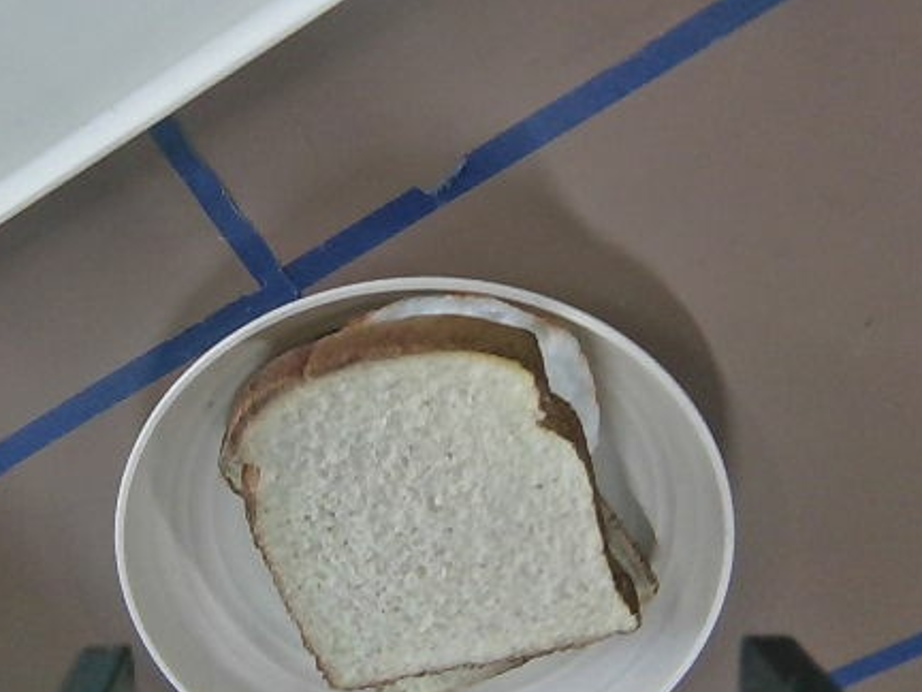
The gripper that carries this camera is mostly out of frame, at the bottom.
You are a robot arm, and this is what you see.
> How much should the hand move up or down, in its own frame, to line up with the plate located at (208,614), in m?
0.073 meters down
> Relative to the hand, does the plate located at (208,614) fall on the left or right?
Left
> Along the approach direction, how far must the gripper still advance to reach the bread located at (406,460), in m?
0.123 meters
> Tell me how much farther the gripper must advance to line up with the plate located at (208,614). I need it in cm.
18.6 centimeters
